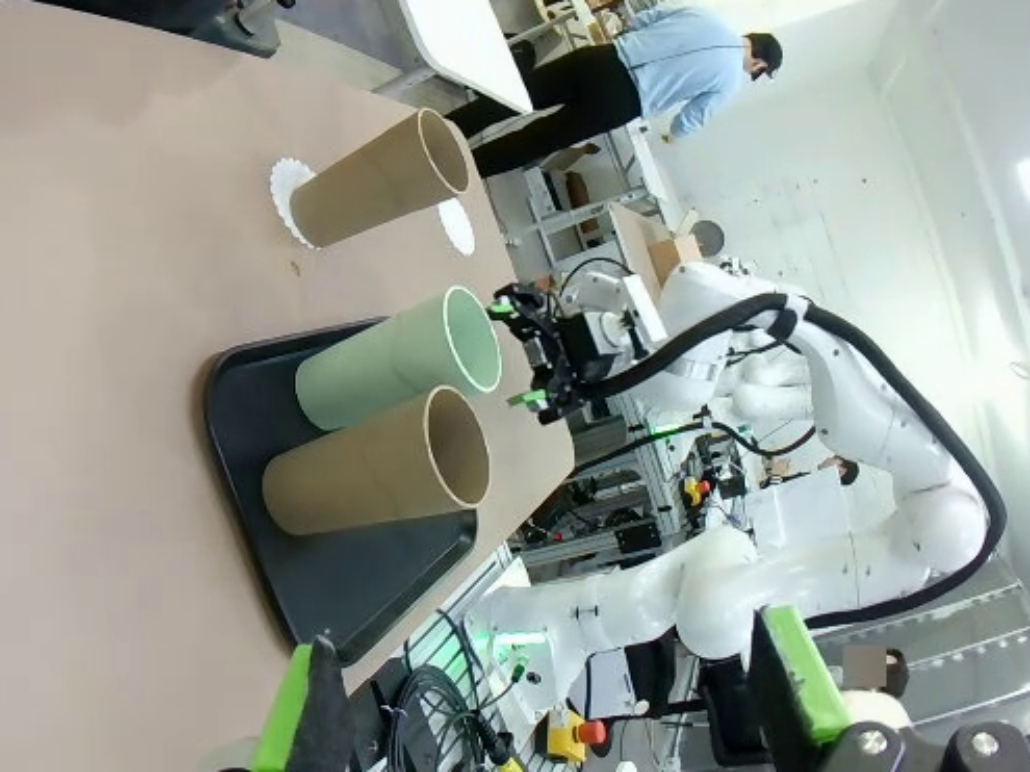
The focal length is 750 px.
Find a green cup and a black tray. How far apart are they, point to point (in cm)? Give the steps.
Green cup: at (438, 342), depth ~ 55.6 cm
Black tray: at (340, 585), depth ~ 61.0 cm
Difference across the image ~ 21.5 cm
Depth difference = 61.0 - 55.6 = 5.4 cm
Distance = sqrt(difference across the image**2 + depth difference**2) = sqrt(21.5**2 + 5.4**2) = 22.2 cm
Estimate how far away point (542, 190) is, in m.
3.535
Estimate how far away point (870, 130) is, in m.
4.810
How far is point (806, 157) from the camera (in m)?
5.029
